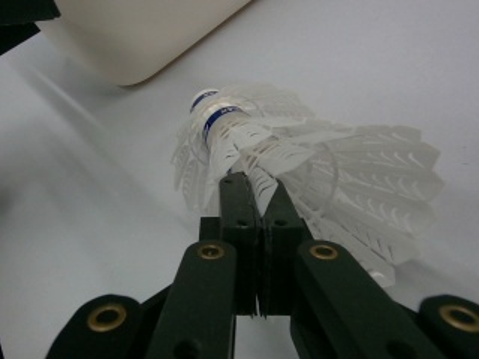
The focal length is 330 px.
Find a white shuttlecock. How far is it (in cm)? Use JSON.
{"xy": [355, 172], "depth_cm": 11.6}
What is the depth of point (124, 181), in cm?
19.1
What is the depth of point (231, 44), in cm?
25.0
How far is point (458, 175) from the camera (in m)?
0.13
